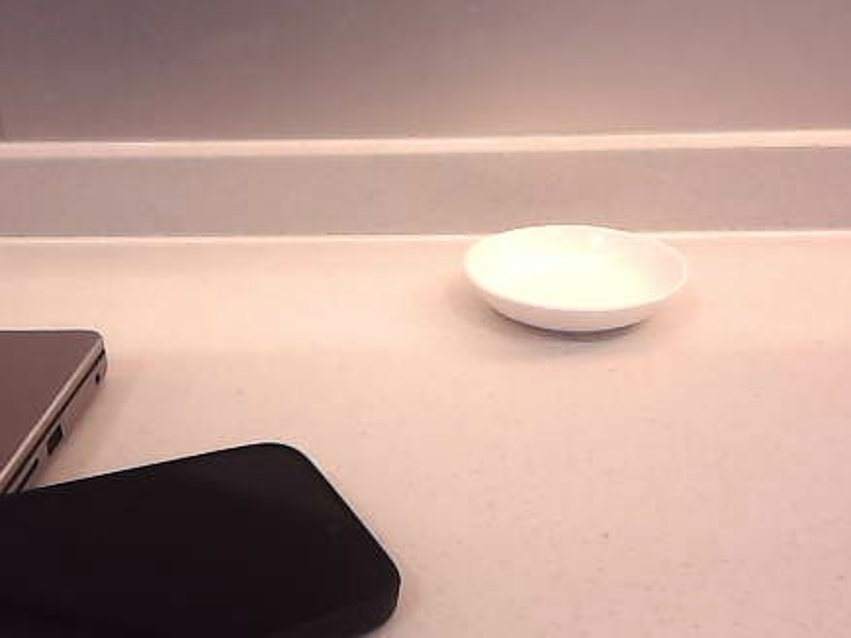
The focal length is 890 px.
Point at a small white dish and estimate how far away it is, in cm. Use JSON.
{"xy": [576, 276], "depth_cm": 43.9}
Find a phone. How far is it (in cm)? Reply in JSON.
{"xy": [44, 617], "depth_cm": 22.2}
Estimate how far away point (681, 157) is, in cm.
48.3
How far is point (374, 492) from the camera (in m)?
0.30
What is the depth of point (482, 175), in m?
0.49
